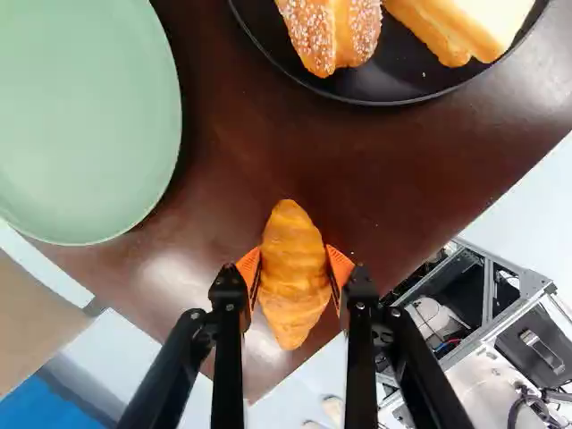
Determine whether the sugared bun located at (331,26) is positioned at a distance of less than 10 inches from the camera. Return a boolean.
True

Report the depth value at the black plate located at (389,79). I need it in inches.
About 6.7 inches.

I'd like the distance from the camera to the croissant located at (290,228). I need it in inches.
About 6.7 inches.

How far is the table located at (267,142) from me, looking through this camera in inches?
About 7.5 inches.

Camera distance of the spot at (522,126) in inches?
About 6.9 inches.

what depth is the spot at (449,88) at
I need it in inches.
About 6.2 inches.

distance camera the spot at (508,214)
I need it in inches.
About 35.4 inches.

